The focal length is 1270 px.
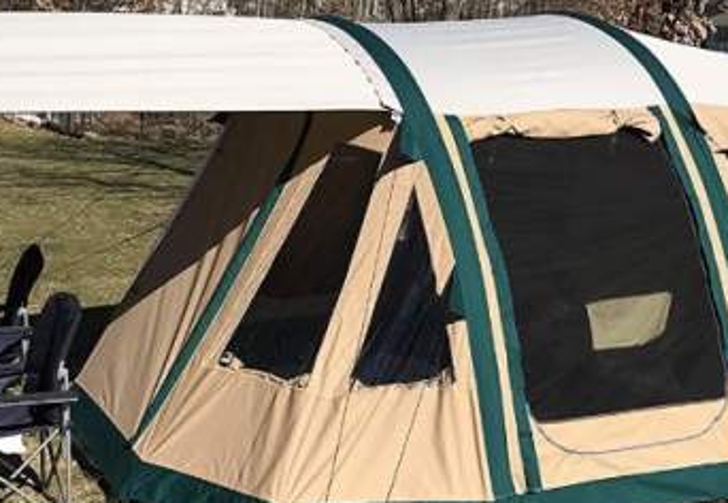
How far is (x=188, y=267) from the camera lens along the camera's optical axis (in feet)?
20.6

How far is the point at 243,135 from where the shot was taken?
652 cm

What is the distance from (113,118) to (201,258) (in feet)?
67.9

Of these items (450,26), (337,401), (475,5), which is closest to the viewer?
(337,401)

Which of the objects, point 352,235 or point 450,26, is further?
point 450,26

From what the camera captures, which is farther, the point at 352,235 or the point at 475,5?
the point at 475,5

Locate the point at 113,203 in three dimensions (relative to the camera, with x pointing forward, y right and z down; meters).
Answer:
(15.09, -2.96, -0.57)

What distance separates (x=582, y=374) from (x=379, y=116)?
1455 mm

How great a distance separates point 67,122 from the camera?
79.9 feet

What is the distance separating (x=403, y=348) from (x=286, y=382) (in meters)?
0.52

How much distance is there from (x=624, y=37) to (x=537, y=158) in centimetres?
101

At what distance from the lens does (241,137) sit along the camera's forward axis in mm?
6539

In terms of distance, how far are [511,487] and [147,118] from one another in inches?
841

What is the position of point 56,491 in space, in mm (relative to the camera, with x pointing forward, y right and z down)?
(6000, -1448, 1128)

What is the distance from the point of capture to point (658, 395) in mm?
5761

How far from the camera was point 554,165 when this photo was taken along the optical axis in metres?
5.77

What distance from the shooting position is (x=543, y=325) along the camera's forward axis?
5607mm

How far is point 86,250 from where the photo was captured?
480 inches

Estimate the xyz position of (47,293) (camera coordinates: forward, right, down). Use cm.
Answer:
(1030, -255, 34)

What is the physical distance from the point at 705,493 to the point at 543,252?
130 cm

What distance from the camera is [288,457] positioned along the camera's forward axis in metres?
5.20

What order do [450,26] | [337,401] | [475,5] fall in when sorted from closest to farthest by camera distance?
[337,401] < [450,26] < [475,5]
